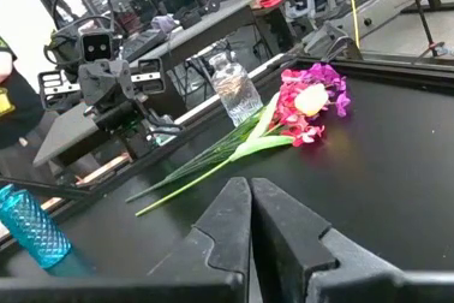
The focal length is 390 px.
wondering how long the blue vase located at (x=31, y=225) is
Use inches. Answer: I'd put the blue vase located at (x=31, y=225) at 5.3 inches.
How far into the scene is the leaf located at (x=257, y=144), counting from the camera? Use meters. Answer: 0.553 meters.
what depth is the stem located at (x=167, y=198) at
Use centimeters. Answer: Maybe 58.7 centimeters.
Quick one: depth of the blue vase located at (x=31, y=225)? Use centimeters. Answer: Approximately 55.7 centimeters.
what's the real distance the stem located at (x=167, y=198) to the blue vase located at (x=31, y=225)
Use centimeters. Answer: Somewhere around 19.7 centimeters.
